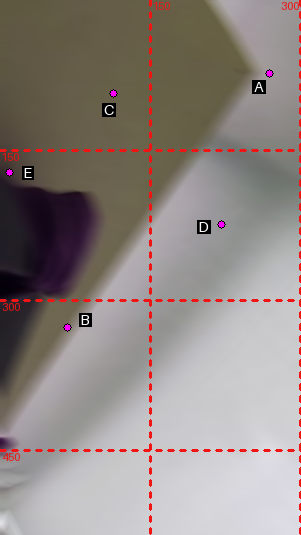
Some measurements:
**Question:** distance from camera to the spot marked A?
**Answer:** 17.2 inches

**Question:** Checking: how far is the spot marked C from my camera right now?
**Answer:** 11.3 inches

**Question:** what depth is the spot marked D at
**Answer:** 19.0 inches

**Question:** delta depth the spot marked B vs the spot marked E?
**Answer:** 9.0 inches

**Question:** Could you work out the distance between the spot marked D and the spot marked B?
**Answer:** 12.3 inches

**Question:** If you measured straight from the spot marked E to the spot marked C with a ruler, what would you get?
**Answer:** 5.5 inches

